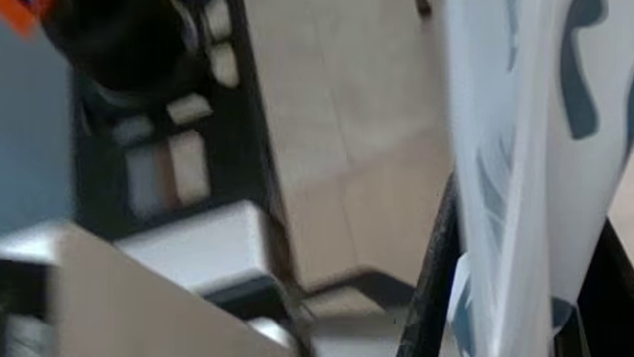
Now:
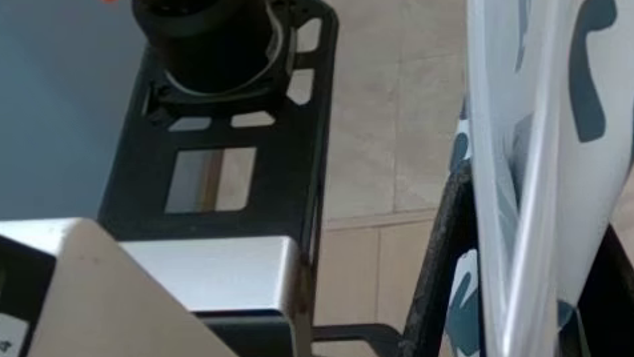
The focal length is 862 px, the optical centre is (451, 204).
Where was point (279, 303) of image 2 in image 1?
[260, 262]
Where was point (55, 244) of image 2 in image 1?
[49, 253]
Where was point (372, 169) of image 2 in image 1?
[317, 131]
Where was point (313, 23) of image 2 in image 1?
[218, 3]
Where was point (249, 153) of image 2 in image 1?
[193, 138]
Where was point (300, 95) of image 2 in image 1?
[226, 75]
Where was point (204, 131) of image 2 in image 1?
[148, 131]
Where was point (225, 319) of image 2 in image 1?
[217, 287]
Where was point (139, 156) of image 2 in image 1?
[91, 165]
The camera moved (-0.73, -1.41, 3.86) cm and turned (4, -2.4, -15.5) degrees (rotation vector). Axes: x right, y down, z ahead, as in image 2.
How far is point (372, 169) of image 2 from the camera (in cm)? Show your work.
Same point in image 1: (317, 131)
Lens distortion: small
Without the rotation = (317, 131) rotated by (-4, 2.4, 15.5) degrees = (370, 163)
Parallax in y = 163 - 169 = -6 px, too small to triangulate
Depth by eye: about 137.5 cm
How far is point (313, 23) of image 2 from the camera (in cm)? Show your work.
Same point in image 1: (218, 3)
Lens distortion: small
Without the rotation = (218, 3) rotated by (-4, 2.4, 15.5) degrees = (312, 18)
Parallax in y = 18 - 23 = -5 px, too small to triangulate
Depth by eye: about 67.2 cm
